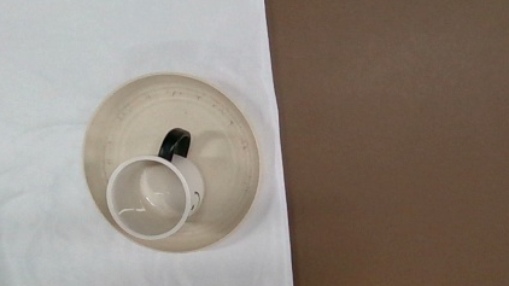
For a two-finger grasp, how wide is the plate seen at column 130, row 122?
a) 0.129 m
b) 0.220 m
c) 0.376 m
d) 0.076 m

b

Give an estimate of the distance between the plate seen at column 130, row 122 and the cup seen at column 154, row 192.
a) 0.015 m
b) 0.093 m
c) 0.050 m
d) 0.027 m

b

